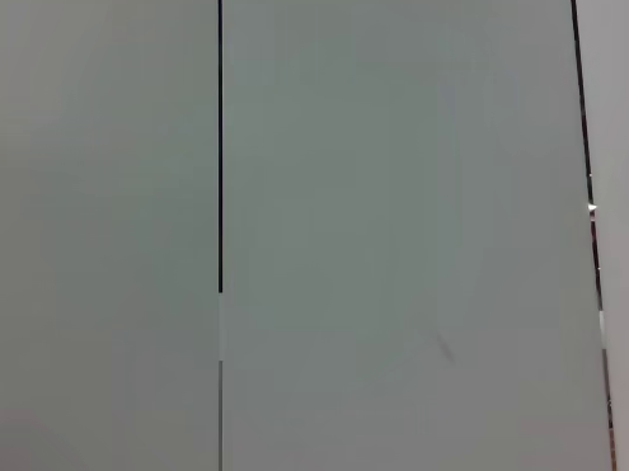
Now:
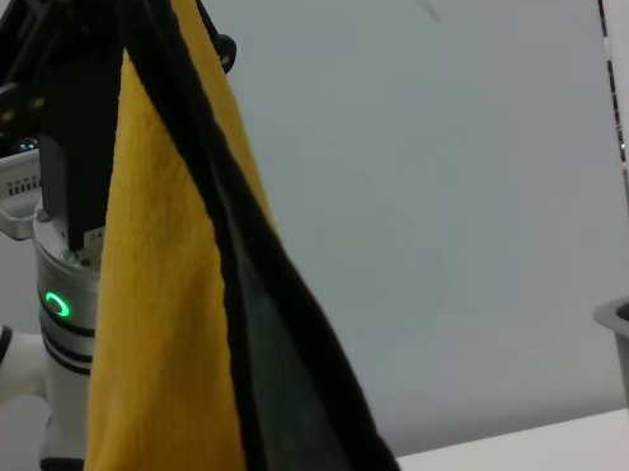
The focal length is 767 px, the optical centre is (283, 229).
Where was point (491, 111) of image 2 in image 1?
[497, 456]
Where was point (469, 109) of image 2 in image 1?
[476, 451]
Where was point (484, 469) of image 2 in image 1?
out of view
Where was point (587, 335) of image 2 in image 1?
out of view
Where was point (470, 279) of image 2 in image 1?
out of view
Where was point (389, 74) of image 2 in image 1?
[403, 403]
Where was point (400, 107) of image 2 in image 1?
[410, 436]
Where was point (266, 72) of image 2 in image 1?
[288, 381]
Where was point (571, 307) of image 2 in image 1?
out of view
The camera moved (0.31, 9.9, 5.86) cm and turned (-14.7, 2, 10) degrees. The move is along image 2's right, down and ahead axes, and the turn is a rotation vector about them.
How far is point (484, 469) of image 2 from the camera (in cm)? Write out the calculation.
Match in image 1: out of view, so can't triangulate
Estimated depth ≈ 68.4 cm
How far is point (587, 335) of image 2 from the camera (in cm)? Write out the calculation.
Match in image 1: out of view, so can't triangulate
Estimated depth ≈ 77.9 cm
